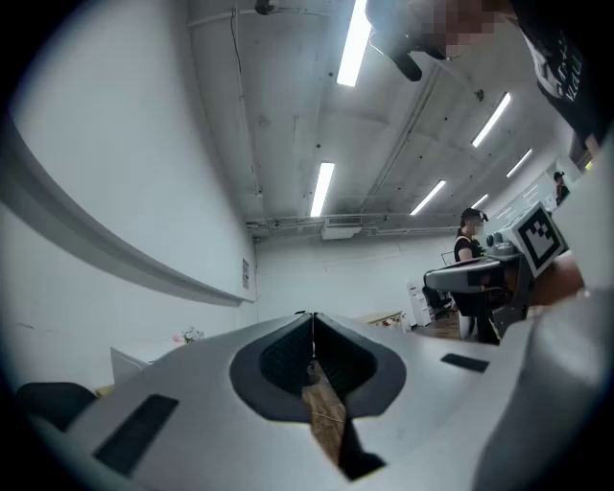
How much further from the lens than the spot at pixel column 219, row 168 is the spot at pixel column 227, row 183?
0.35 meters

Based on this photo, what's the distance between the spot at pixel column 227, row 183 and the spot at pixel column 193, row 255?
1.44 meters

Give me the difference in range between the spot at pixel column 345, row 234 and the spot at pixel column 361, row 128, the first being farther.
1.92 meters

